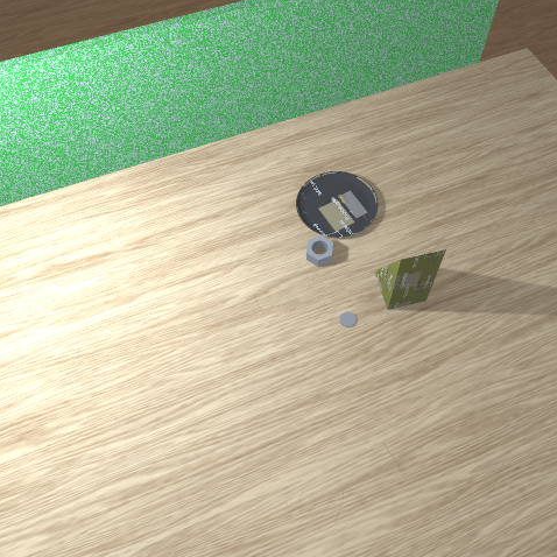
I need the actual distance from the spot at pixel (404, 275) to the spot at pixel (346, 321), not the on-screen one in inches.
Approx. 4.7 in
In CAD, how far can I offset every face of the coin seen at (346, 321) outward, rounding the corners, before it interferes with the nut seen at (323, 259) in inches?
Approx. 3.3 in
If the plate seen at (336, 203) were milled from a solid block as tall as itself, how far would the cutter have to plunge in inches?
Approx. 0.3 in
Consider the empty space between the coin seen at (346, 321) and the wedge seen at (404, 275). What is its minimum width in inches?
Approx. 1.9 in
